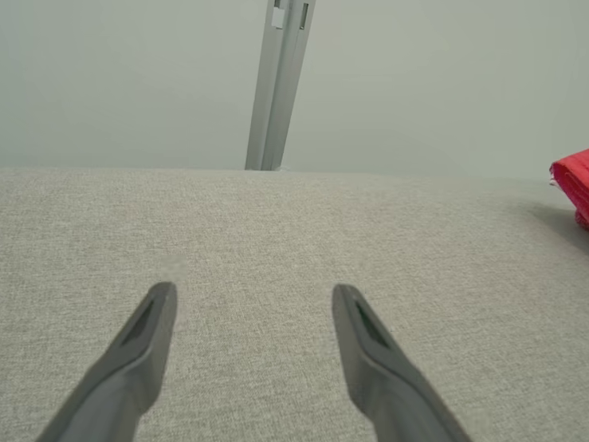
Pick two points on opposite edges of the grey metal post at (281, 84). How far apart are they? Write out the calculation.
Real size ≈ 7.0 cm
Edge pixels: (256, 81), (297, 87)
Size in pixels = √((297 - 256)² + (87 - 81)²) = 41 px
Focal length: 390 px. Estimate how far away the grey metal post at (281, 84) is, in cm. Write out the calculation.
Depth = focal length · real size / size in pixels = 390 · 7.0 / 41 = 66.6 cm
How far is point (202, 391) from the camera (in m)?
0.173
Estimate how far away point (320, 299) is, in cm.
23.2
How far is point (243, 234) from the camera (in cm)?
27.8
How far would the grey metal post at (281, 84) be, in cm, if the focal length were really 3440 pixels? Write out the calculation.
Depth = focal length · real size / size in pixels = 3440 · 7.0 / 41 = 587.3 cm
